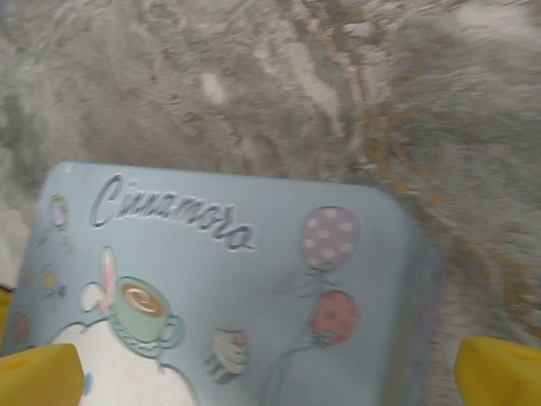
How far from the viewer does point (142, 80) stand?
291 mm

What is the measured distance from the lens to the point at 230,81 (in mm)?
239

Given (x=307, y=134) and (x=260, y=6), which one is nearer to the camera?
(x=307, y=134)

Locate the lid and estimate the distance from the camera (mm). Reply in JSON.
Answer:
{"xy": [244, 303], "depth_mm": 105}

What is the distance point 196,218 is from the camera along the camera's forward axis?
123 mm

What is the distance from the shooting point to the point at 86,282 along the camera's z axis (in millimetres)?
147

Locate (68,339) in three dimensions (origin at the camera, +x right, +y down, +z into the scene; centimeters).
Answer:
(-8.0, 5.4, 14.5)

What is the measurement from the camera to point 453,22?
0.563ft

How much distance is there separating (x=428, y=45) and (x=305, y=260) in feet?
0.433

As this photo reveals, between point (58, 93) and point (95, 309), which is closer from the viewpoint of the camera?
point (95, 309)

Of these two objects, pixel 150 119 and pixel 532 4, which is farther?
pixel 150 119

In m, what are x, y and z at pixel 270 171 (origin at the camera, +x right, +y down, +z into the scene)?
(0.000, -0.017, 0.206)

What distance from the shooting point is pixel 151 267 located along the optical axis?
0.129m

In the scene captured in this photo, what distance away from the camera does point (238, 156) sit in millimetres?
221

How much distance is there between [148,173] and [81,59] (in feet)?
0.909

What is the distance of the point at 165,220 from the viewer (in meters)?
0.130

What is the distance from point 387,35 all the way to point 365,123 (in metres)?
0.046

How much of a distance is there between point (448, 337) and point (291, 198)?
0.294 ft
